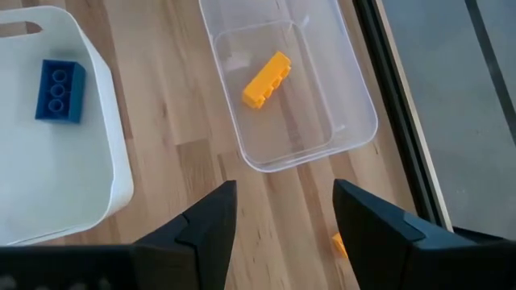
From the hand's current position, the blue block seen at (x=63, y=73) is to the left.
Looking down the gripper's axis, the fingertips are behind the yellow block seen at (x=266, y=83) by 209mm.
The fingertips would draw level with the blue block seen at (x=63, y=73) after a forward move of 187mm.
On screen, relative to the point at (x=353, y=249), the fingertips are higher.
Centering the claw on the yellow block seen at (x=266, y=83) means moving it 5mm to the left and 18mm up.
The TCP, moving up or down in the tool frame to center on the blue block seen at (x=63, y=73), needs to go 31mm up.
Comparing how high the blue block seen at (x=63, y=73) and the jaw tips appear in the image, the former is higher.
